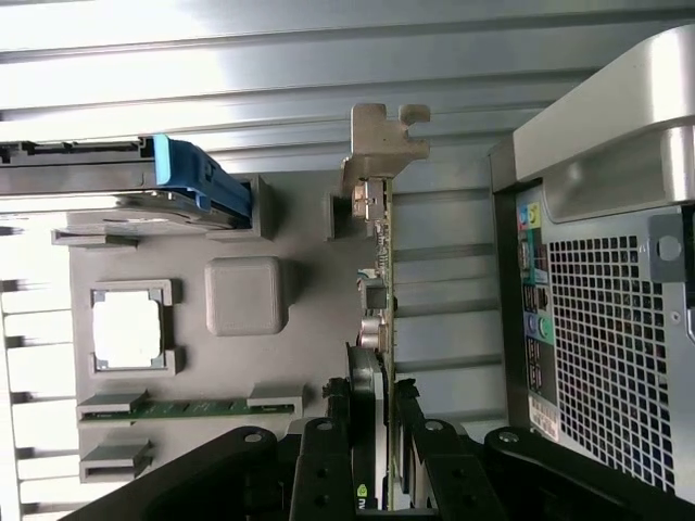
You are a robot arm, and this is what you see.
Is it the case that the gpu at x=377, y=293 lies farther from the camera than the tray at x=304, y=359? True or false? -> false
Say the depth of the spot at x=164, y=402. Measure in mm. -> I'd estimate 293mm.
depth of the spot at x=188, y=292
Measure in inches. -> About 11.6in from the camera.
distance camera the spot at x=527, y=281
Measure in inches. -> It's about 10.9in away.
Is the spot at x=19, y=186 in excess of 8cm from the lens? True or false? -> true
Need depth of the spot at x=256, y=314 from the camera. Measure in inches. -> I'd say 6.2in.
